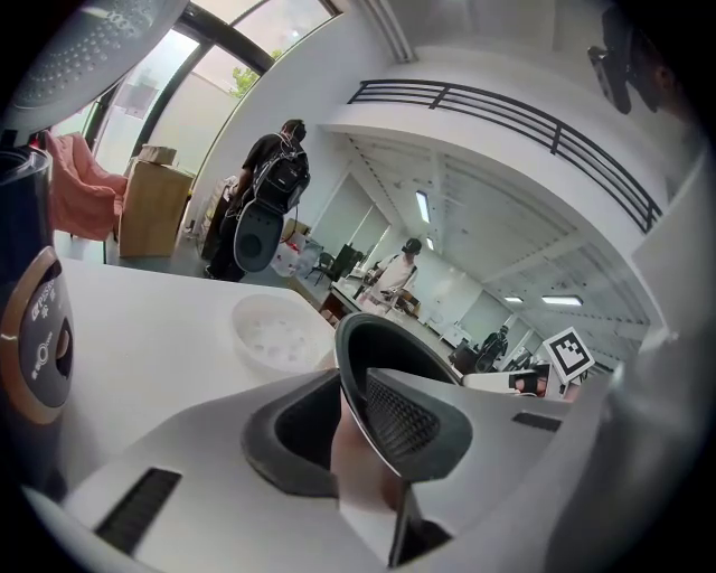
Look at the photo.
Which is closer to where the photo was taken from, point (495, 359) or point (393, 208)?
point (495, 359)
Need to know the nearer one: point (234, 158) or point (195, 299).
point (195, 299)
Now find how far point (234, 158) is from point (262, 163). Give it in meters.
1.68
